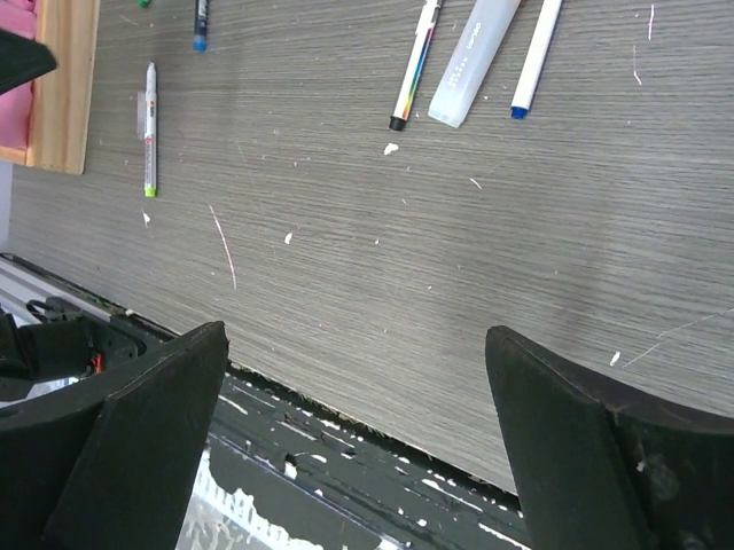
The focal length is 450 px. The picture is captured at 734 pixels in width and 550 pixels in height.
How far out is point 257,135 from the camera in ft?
1.201

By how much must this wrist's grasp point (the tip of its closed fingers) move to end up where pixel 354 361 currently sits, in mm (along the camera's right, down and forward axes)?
(-2, 40, 173)

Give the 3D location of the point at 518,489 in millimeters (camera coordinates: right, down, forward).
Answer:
(42, 56, 119)

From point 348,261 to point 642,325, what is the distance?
0.184 meters

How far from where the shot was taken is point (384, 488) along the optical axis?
31.3cm

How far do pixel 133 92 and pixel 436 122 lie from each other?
1.114ft

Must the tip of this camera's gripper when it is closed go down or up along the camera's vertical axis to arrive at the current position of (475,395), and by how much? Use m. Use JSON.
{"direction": "down", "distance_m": 0.053}

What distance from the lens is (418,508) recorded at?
29.9 centimetres

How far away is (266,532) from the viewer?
37.1 cm

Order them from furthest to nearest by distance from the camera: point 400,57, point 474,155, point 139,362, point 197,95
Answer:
1. point 197,95
2. point 400,57
3. point 474,155
4. point 139,362

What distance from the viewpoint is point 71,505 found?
0.071 m

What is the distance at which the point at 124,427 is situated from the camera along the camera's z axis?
0.283 ft

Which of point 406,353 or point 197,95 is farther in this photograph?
point 197,95

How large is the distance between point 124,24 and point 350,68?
29.8cm

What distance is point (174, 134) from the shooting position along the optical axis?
42.2cm

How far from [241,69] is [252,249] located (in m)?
0.151

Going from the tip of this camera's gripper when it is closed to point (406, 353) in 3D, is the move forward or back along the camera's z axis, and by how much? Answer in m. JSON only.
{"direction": "forward", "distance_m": 0.151}

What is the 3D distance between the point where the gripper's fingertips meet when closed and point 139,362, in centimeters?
6.7

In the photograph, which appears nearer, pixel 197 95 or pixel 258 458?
pixel 258 458

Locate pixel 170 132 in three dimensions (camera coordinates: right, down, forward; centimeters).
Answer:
(-18.1, -14.1, 42.5)

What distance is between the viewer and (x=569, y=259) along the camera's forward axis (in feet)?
0.806

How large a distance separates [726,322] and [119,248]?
510 mm

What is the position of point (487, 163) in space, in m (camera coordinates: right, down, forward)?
(0.076, -0.070, 0.268)

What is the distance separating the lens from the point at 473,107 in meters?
0.271

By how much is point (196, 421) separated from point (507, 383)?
0.287 ft

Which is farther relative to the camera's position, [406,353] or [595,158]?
[406,353]

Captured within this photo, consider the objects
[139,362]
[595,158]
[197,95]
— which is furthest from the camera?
[197,95]
